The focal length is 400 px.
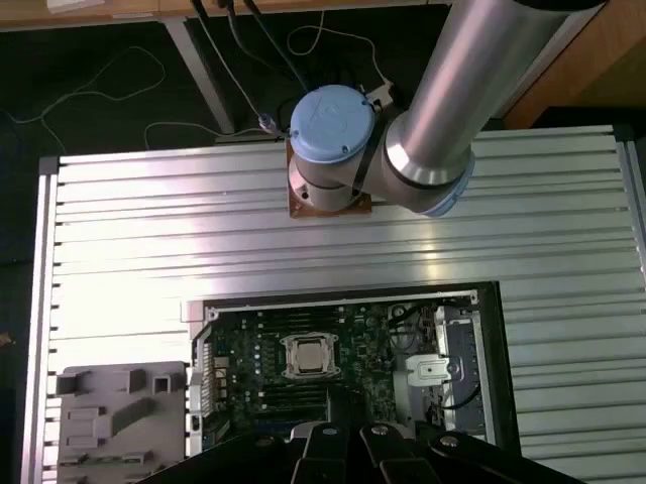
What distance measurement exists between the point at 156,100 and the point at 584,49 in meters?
1.610

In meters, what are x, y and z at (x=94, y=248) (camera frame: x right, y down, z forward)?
(-0.439, 0.003, 0.759)

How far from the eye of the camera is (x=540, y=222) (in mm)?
770

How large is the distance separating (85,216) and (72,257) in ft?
0.272

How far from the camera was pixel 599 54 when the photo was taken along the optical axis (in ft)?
3.756

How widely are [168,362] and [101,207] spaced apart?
0.328 m

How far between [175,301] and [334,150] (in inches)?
16.68

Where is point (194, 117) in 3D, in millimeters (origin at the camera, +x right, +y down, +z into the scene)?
(-556, -557, 1711)

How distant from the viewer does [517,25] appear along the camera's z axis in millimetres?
283

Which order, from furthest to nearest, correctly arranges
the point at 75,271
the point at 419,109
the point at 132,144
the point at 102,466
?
the point at 132,144, the point at 75,271, the point at 102,466, the point at 419,109

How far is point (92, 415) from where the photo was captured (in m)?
0.682

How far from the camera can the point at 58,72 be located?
175.9 cm

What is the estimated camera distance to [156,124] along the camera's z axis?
1.707m

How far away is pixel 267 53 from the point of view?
5.861ft

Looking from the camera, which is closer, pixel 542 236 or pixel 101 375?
pixel 101 375

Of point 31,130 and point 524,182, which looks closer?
point 524,182

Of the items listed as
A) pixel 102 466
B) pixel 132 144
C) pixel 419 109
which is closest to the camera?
pixel 419 109

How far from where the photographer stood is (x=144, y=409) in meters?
0.682

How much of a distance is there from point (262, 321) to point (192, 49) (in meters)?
0.860

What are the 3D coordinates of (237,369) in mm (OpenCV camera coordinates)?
(-150, 215, 698)

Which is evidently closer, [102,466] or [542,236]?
[102,466]

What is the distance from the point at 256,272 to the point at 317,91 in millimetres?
350

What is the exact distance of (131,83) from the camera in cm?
174.6
